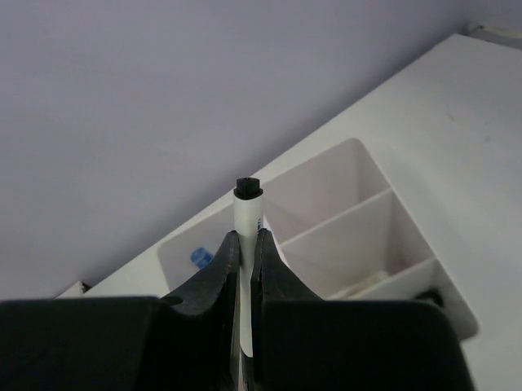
Q1. Which is the closer of the two, the small black cap @ (247, 189) or the white divided box @ (341, 227)?
A1. small black cap

Q2. Grasp planning: width of the small black cap @ (247, 189)? Report lengths in centimeters. Digits only.
A2. 1.1

